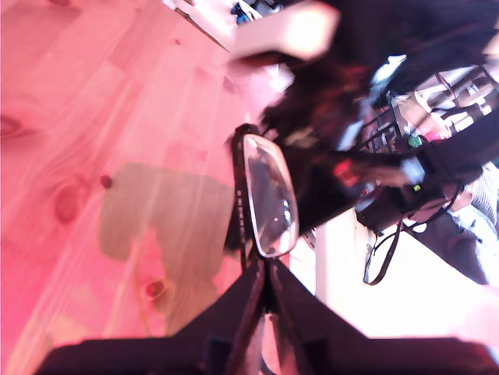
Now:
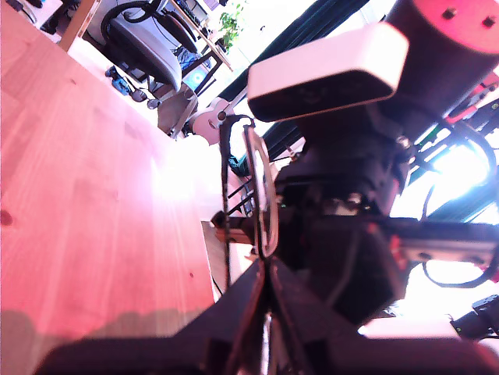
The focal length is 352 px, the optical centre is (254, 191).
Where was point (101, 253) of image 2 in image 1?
[184, 210]
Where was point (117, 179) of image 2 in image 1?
[208, 138]
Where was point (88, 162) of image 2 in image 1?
[182, 125]
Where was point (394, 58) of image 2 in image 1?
moved
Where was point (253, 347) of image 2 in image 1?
on the gripper
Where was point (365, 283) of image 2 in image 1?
moved
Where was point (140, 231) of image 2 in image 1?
[224, 188]
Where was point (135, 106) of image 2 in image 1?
hidden
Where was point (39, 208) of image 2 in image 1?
[135, 171]
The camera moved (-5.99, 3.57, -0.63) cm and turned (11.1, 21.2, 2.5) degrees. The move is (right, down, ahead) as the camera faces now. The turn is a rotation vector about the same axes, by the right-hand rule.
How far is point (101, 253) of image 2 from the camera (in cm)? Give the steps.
Same point in image 1: (184, 210)
Lens distortion: small
Without the rotation = (184, 210) rotated by (-11.1, -21.2, -2.5) degrees = (27, 297)
Disparity in x = 27 - 101 = -74 px
Pixels from centre = 27 - 254 = -227 px
Depth = (focal length · move right - pixels from centre · move ahead) / disparity = (352 · (-5.99) - (-227) · (-0.63)) / (-74) = (-2108.48 - 143.01) / (-74) = -2251.49 / (-74) = 30.4 cm
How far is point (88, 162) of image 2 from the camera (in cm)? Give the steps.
Same point in image 1: (182, 125)
Lens distortion: small
Without the rotation = (182, 125) rotated by (-11.1, -21.2, -2.5) degrees = (28, 196)
Disparity in x = 28 - 88 = -60 px
Pixels from centre = 28 - 254 = -226 px
Depth = (focal length · move right - pixels from centre · move ahead) / disparity = (352 · (-5.99) - (-226) · (-0.63)) / (-60) = (-2108.48 - 142.38) / (-60) = -2250.86 / (-60) = 37.5 cm
